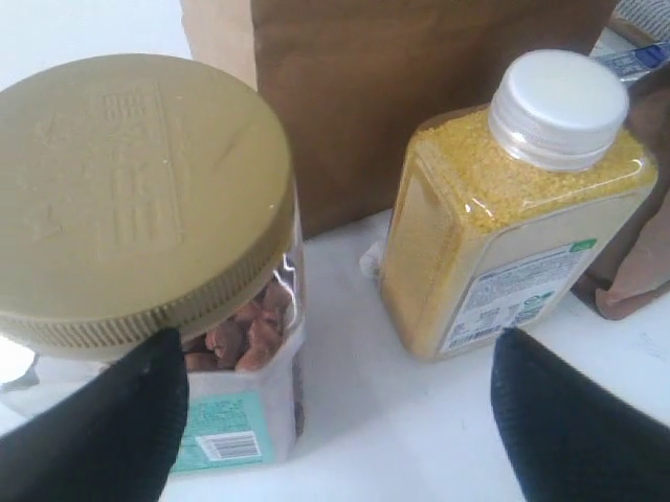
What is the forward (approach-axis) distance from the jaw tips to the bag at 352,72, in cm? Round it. About 12 centimeters
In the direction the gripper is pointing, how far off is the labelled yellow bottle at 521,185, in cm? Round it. About 7 centimeters
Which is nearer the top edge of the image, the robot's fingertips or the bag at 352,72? The bag at 352,72
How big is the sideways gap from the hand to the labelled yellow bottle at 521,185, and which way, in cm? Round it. 6 centimeters right
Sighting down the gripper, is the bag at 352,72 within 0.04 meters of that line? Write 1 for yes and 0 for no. 0
